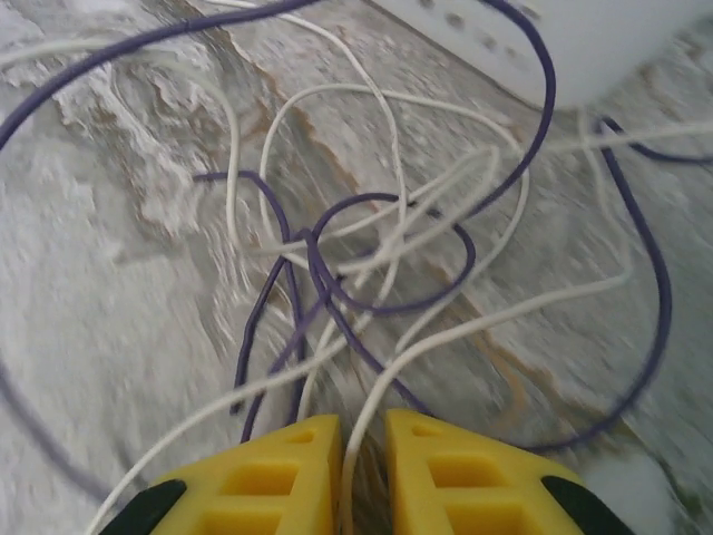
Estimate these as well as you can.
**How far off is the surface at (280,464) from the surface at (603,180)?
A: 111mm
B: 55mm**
A: 111mm

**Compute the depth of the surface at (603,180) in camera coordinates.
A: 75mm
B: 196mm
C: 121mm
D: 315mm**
C: 121mm

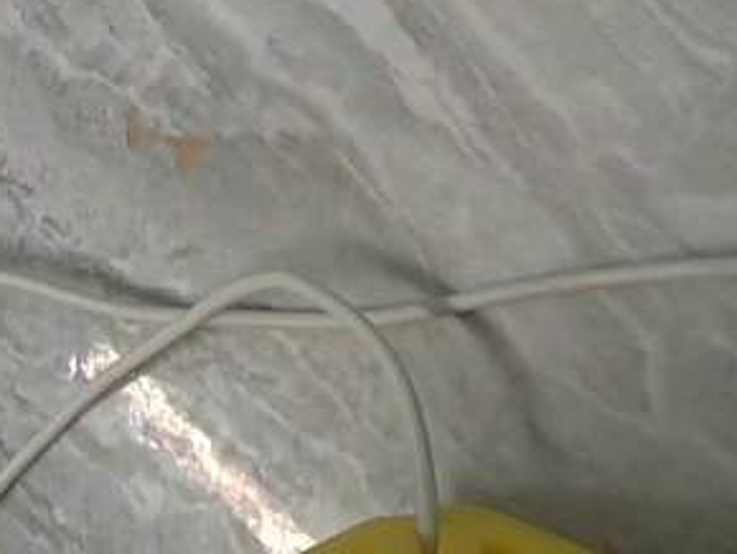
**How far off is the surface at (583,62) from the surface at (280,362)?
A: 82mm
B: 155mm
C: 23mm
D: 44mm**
D: 44mm

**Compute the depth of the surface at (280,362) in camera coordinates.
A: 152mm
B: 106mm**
B: 106mm

